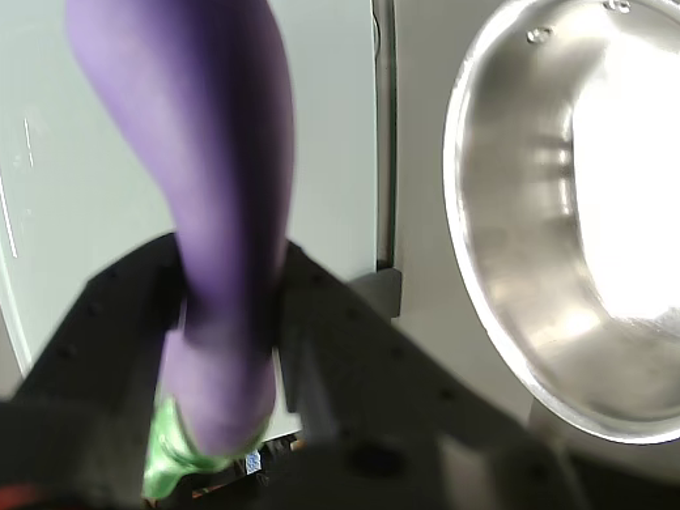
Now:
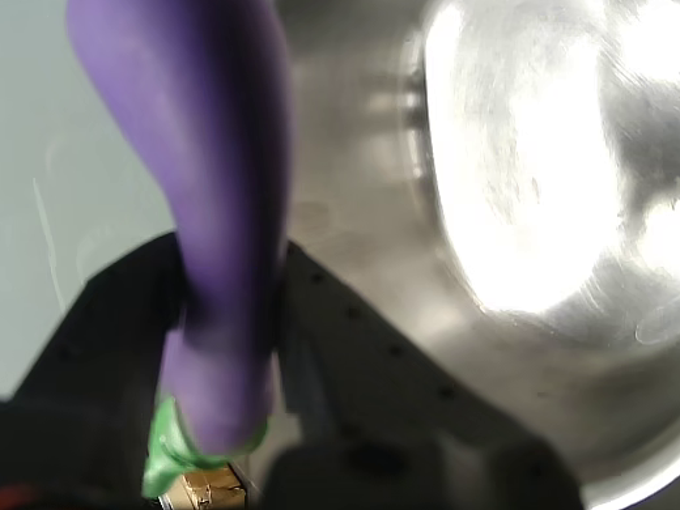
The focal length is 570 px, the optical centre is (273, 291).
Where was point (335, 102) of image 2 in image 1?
[512, 155]
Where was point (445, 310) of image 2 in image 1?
[584, 313]
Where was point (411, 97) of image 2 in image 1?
[563, 153]
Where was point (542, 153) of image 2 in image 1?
[653, 198]
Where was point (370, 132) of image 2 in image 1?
[535, 178]
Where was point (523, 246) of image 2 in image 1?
[639, 266]
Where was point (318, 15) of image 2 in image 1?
[505, 89]
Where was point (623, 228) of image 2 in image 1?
out of view
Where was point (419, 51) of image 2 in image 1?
[569, 118]
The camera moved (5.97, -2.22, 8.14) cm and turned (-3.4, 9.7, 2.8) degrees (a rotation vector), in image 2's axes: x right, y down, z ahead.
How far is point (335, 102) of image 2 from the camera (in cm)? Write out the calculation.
Match in image 1: (512, 155)
Lens distortion: too large to triangulate
Depth by eye ≈ 24.6 cm
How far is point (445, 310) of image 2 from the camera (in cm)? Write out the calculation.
Match in image 1: (584, 313)
Lens distortion: too large to triangulate
Depth by eye ≈ 25.6 cm
